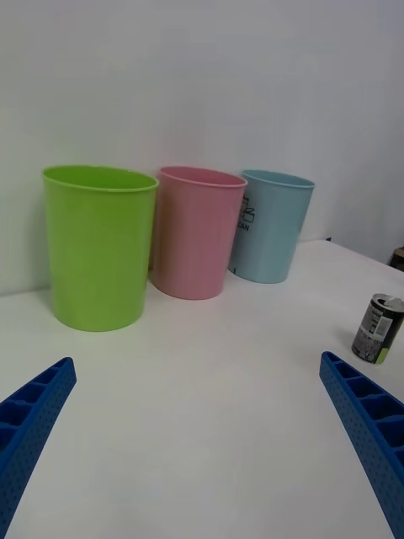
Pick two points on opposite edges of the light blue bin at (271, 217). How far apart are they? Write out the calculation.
True size ≈ 25.3 cm
Edge pixels: (261, 282), (279, 173)
Size in the image = √((279 − 261)² + (282 − 173)²) = 110 px
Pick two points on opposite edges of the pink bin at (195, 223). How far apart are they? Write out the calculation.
True size ≈ 25.0 cm
Edge pixels: (175, 296), (204, 169)
Size in the image = √((204 − 175)² + (296 − 169)²) = 130 px
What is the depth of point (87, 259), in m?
0.440
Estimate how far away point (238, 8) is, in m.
0.564
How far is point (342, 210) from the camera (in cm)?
105.5
